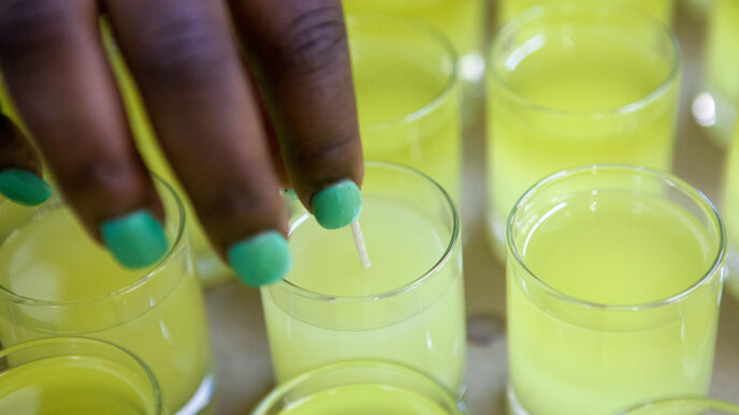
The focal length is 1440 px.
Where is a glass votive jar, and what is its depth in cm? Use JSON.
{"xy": [375, 292], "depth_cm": 36.0}
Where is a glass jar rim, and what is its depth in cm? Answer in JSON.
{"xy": [622, 169], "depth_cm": 36.6}
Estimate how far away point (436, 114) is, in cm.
40.3
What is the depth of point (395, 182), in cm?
37.7
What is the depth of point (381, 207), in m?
0.38
